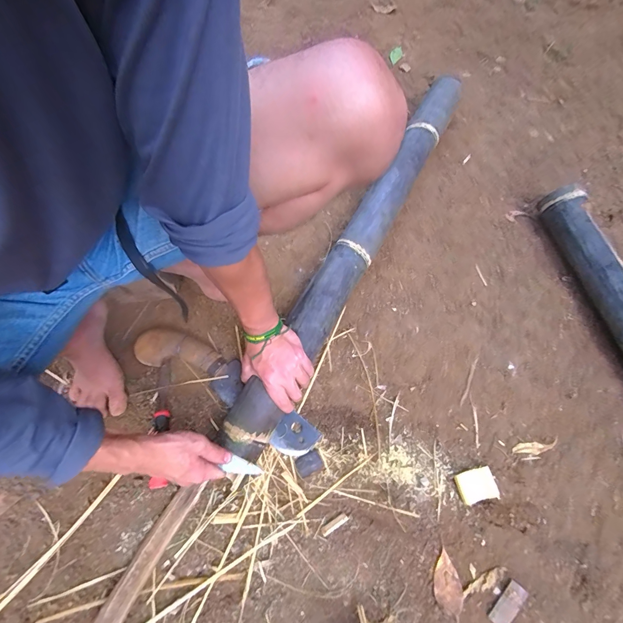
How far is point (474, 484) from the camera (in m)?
0.525
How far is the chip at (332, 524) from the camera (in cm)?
52.0
